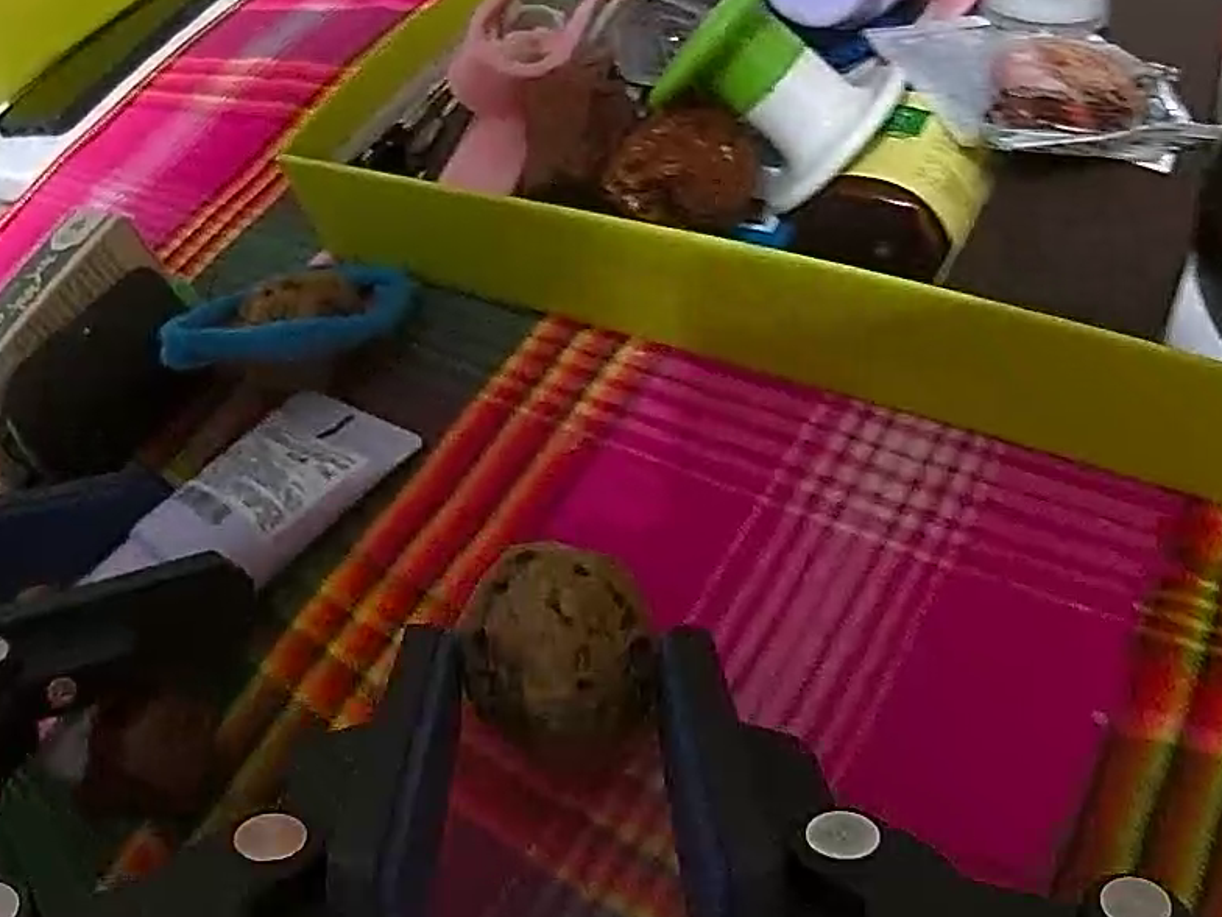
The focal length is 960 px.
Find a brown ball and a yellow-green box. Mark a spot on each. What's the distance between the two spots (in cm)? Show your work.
Brown ball: at (554, 629), depth ≈ 11.6 cm
Yellow-green box: at (527, 256), depth ≈ 18.4 cm
Gap across the image ≈ 5.6 cm
Depth gap = 18.4 − 11.6 = 6.8 cm
Distance = √(gap across the image² + depth gap²) = √(5.6² + 6.8²) = 8.8 cm
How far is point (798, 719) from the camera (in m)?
0.130
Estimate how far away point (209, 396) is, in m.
0.216
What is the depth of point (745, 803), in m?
0.082
